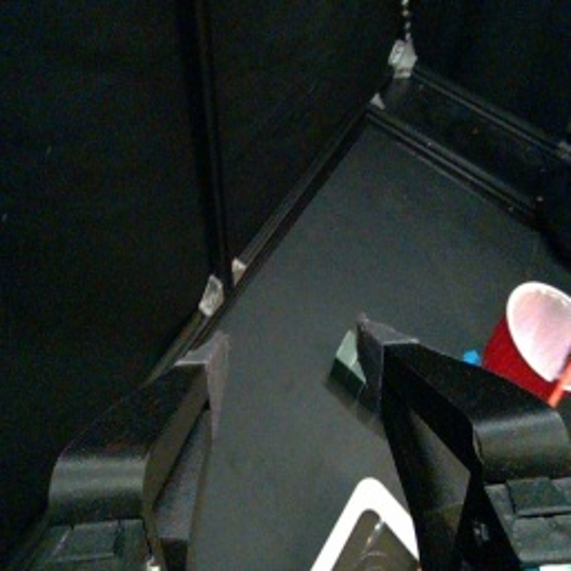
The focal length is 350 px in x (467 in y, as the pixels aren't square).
Depth-wise, which is further back, the surface at (284, 101) or the surface at (286, 286)? surface at (286, 286)
From the camera, how far is the surface at (27, 308) (centimeters)? Digits only. 24.1
Report the depth value at the surface at (114, 181). Measure in centimeters. Digits only. 26.1
